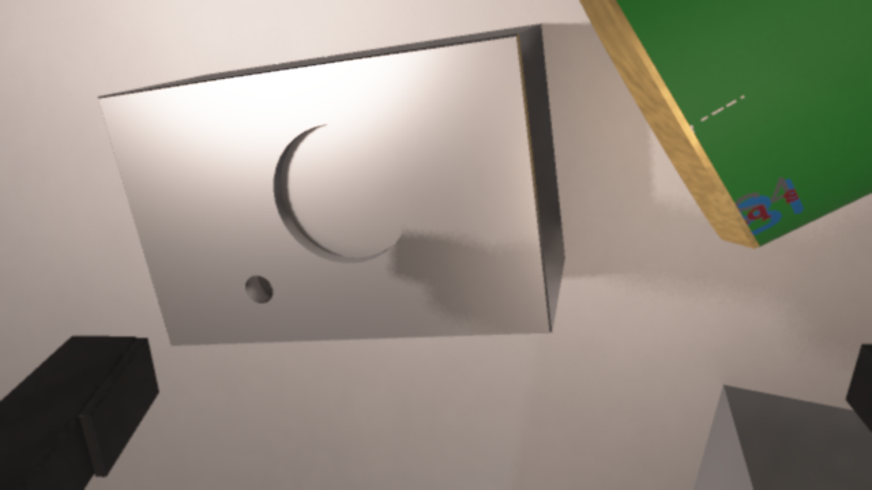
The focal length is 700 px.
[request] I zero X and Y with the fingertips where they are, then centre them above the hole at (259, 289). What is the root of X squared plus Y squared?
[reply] About 2.4 inches.
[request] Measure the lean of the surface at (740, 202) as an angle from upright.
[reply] About 63 degrees.
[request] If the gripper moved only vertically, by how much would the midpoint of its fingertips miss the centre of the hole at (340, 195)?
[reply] About 1.6 inches.
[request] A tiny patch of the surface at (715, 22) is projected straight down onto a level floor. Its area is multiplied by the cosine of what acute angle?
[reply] About 18 degrees.
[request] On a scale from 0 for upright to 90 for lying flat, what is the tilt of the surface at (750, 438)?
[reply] About 0 degrees.
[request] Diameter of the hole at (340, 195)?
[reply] About 1.2 inches.
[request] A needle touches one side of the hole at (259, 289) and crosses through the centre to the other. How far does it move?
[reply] About 0.3 inches.
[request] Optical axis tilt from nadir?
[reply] About 24 degrees.
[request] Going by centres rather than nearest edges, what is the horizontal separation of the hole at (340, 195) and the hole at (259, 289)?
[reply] About 1.2 inches.
